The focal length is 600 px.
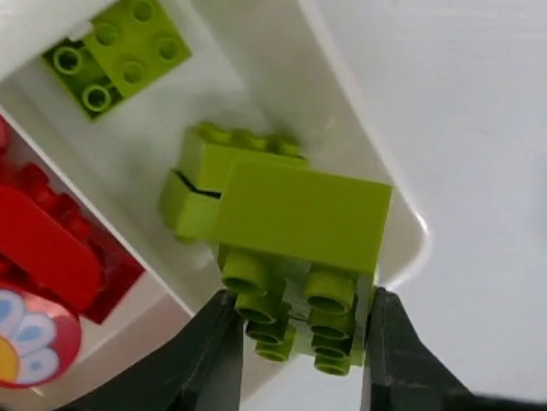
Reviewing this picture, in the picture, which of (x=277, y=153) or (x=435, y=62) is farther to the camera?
(x=435, y=62)

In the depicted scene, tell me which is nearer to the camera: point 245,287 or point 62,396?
point 245,287

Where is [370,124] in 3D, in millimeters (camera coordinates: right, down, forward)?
(32, -26, 194)

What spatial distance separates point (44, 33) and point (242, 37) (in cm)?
10.0

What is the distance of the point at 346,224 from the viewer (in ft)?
0.358

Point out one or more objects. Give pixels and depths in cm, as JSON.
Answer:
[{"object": "red legos", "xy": [9, 221], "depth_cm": 19.0}, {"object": "lime green lego", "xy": [289, 213], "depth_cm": 11.1}, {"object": "small green plate", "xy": [118, 55], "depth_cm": 22.5}]

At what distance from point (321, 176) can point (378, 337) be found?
0.106 feet

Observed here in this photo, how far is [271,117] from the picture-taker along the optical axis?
0.883ft

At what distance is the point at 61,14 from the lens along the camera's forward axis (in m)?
0.152

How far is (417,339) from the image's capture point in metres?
0.106

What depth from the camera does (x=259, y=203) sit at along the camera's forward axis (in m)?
0.113

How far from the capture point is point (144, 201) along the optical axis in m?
0.269

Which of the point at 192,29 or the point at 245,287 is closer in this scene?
the point at 245,287

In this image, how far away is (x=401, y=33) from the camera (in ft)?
0.960

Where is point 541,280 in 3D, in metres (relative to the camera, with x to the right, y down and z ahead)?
(0.184, 0.051, 0.392)

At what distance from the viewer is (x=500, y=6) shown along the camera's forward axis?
0.308 m

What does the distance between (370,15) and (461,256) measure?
6.19 inches
